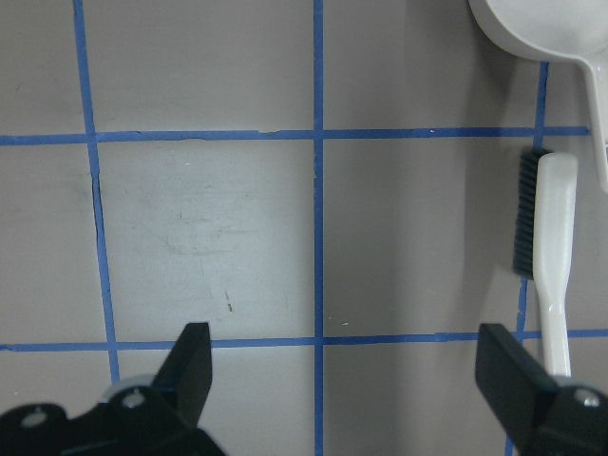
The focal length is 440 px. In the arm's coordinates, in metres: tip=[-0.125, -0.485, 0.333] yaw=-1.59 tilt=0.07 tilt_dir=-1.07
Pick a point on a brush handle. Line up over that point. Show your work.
Brush handle: at (556, 178)
Going straight down, the gripper lands at: (311, 210)
Offset right in the image ≈ 0.239 m
Offset up in the image ≈ 0.033 m
Image right, in the arm's axes = (cos(yaw), sin(yaw)) = (cos(-1.59), sin(-1.59)) = (-0.019, -1.000)
Image up, in the arm's axes = (-sin(yaw), cos(yaw)) = (1.000, -0.019)
Move = offset right × image right + offset up × image up = 0.239 × (-0.019, -1.000) + 0.033 × (1.000, -0.019) = (0.028, -0.240) m
Goal = tip + move = (-0.125, -0.485) + (0.028, -0.240) = (-0.097, -0.725) m
Distance to move = √(0.028² + (-0.240)²) = 0.242 m
Lined up already (within 0.02 m)? 0.242 ≥ 0.02, so no
